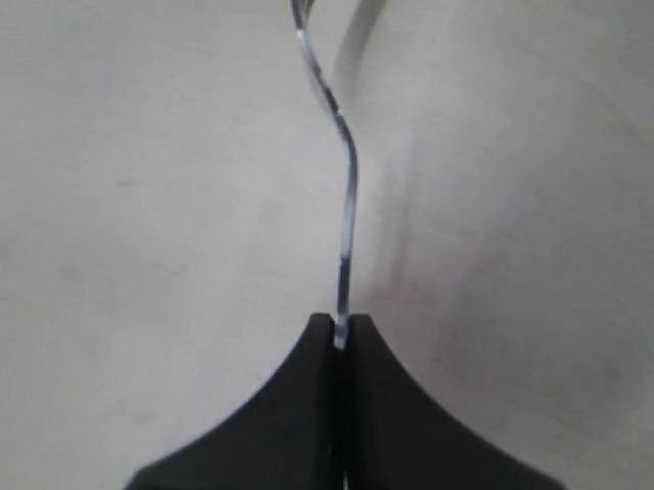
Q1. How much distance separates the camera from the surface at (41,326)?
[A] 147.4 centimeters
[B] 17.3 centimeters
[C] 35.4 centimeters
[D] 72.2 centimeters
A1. B

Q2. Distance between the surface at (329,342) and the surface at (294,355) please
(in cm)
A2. 0.9 centimeters.

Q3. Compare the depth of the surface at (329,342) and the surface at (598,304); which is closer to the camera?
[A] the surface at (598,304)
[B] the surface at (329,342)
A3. B

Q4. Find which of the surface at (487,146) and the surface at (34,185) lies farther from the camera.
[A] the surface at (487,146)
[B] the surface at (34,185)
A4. B

